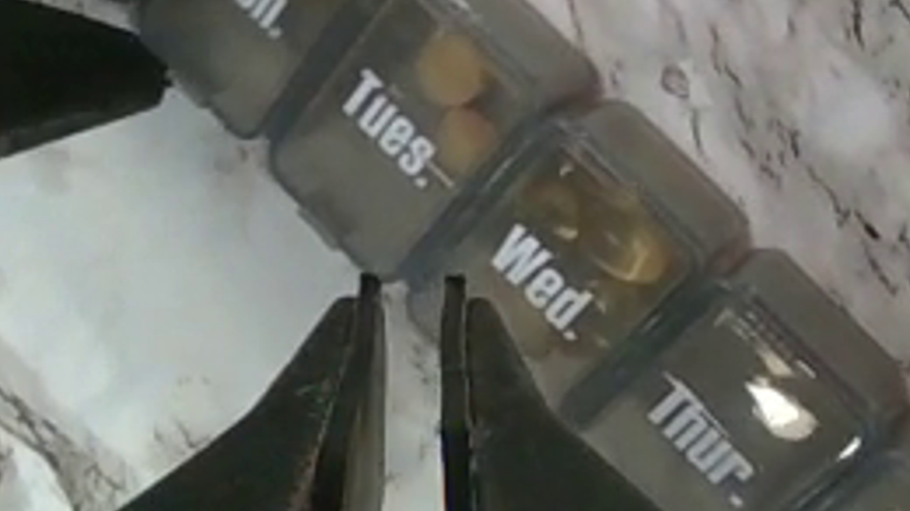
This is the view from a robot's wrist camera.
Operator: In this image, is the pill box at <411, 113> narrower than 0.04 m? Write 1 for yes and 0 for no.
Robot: 1
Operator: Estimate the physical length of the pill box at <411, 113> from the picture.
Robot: I make the pill box at <411, 113> about 0.042 m.
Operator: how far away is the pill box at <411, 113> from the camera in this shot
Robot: It's 0.182 m away.
